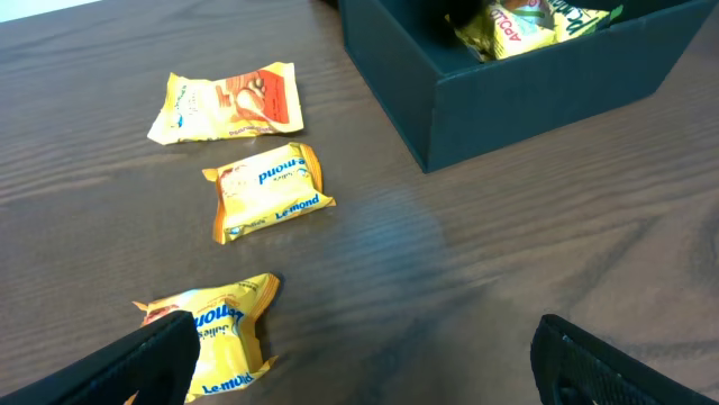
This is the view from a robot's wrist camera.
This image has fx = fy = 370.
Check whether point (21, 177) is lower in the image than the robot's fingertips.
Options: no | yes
no
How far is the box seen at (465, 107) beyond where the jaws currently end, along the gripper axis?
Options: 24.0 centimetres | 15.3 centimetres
15.3 centimetres
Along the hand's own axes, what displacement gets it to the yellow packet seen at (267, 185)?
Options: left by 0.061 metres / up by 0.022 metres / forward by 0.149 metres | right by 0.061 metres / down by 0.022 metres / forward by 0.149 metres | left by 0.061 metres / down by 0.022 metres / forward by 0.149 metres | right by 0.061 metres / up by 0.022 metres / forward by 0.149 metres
left by 0.061 metres / down by 0.022 metres / forward by 0.149 metres
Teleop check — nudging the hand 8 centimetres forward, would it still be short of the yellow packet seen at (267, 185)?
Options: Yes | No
Yes
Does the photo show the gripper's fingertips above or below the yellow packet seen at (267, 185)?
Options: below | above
below
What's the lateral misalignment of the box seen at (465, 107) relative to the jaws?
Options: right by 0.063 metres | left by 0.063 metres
right by 0.063 metres
